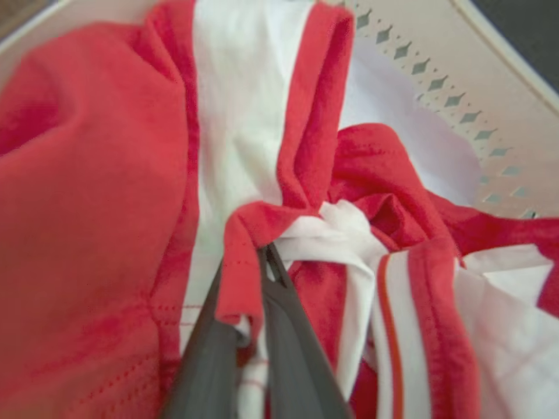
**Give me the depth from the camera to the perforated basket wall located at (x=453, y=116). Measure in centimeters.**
16.2 cm

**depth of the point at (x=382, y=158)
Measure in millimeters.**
140 mm

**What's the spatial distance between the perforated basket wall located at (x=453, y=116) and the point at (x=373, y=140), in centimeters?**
5.2 cm

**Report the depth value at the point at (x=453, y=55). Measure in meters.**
0.143 m

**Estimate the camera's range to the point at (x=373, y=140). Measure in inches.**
5.7 in

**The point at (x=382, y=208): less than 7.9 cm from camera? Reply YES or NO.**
NO

